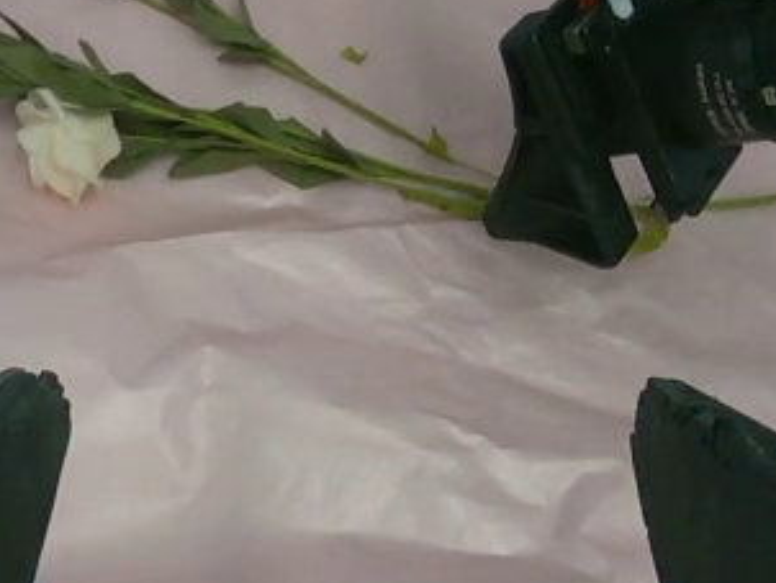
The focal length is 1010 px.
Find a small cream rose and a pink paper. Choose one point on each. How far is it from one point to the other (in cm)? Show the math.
Small cream rose: at (70, 145), depth ≈ 40.8 cm
Pink paper: at (350, 581), depth ≈ 36.0 cm
Offset across the image ≈ 19.8 cm
Depth offset = 40.8 - 36.0 = 4.8 cm
Straight-line distance = sqrt(offset across the image^2 + depth offset^2) = sqrt(19.8^2 + 4.8^2) = 20.4 cm
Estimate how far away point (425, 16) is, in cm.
51.3
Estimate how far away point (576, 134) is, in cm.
35.8
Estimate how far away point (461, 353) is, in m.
0.42
